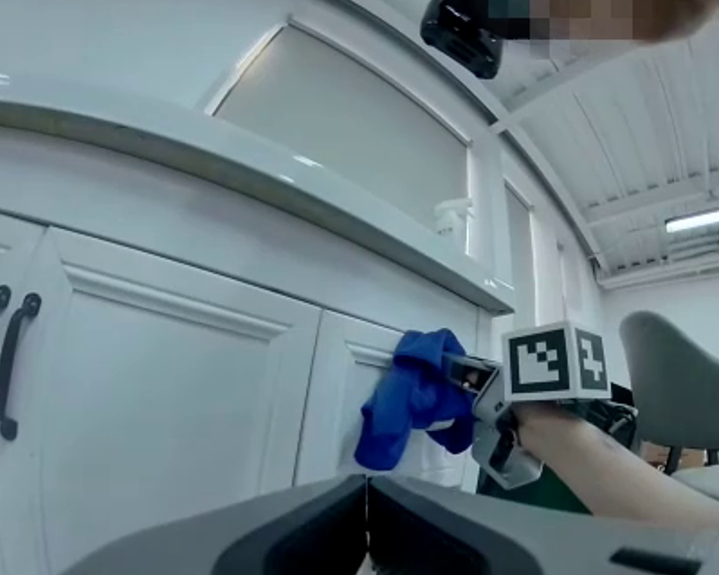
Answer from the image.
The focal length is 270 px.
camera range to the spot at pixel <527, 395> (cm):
18.7
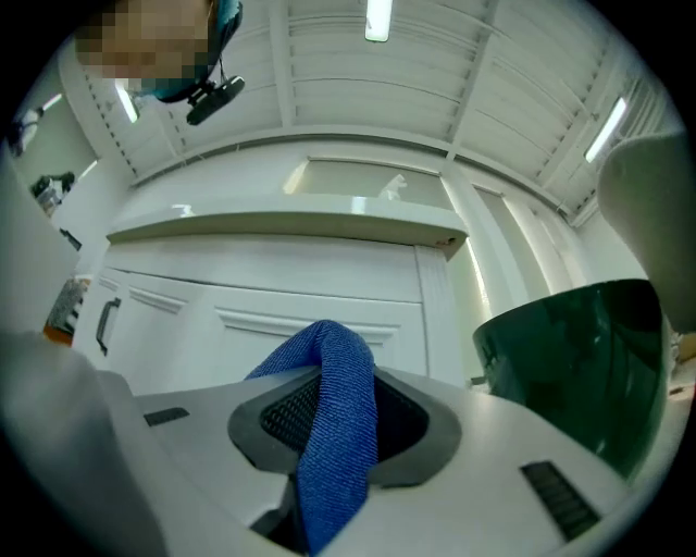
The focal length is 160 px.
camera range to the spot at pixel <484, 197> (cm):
142.0
